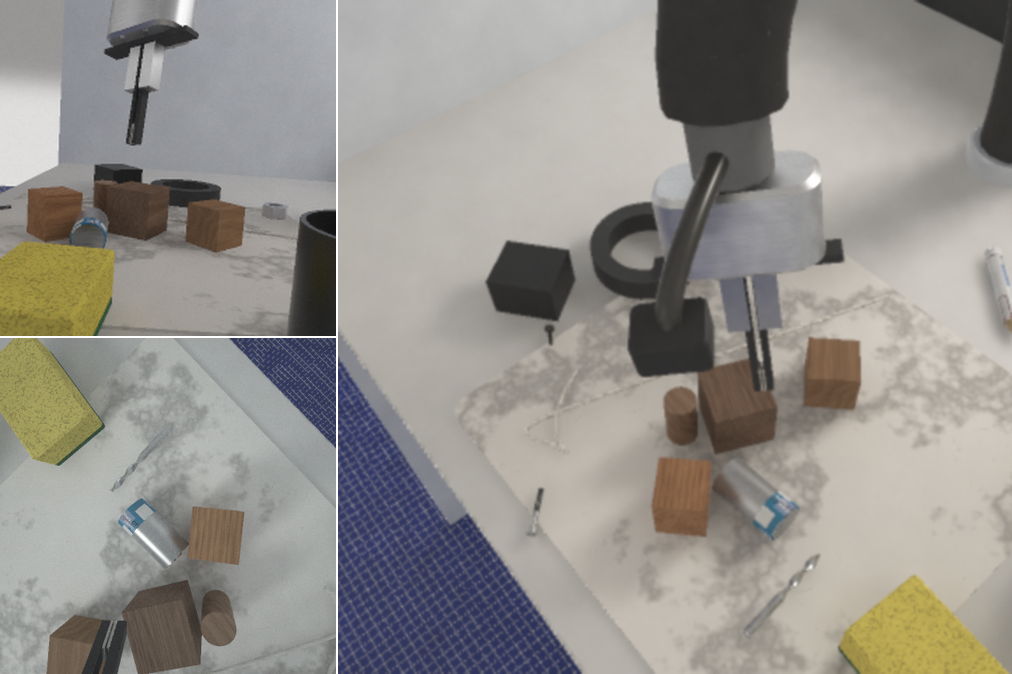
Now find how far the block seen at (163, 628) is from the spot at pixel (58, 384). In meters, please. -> 0.228
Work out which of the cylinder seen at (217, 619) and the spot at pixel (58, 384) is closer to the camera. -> cylinder seen at (217, 619)
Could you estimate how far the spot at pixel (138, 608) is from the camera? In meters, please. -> 0.200
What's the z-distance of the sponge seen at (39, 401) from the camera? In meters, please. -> 0.225
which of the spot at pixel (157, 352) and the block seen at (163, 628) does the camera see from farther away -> spot at pixel (157, 352)
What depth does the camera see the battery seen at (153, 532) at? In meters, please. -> 0.216
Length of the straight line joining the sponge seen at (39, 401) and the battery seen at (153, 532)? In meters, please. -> 0.157
